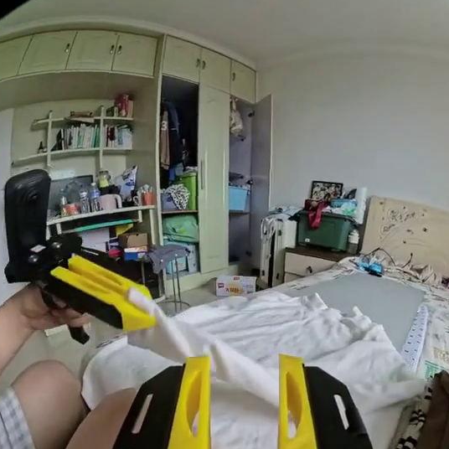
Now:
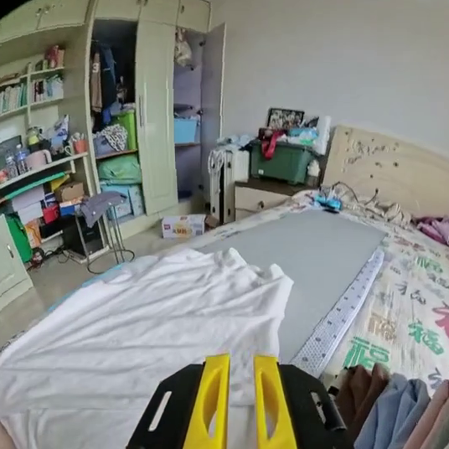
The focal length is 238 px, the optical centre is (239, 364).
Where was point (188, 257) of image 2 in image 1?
[280, 298]
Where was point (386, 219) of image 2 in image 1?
[421, 280]
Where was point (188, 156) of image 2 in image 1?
[238, 223]
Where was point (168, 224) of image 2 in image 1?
[222, 283]
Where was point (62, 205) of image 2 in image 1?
[126, 250]
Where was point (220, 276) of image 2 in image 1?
[313, 313]
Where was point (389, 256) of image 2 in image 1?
[431, 309]
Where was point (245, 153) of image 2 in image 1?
[293, 222]
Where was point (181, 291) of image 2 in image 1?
[285, 321]
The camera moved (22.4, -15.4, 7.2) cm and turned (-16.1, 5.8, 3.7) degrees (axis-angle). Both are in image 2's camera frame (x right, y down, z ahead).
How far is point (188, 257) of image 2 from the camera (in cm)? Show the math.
Same point in image 1: (280, 298)
Lens distortion: too large to triangulate
Estimated depth ≈ 76.1 cm
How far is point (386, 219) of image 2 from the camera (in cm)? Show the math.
Same point in image 1: (421, 280)
Lens distortion: too large to triangulate
Estimated depth ≈ 145.7 cm
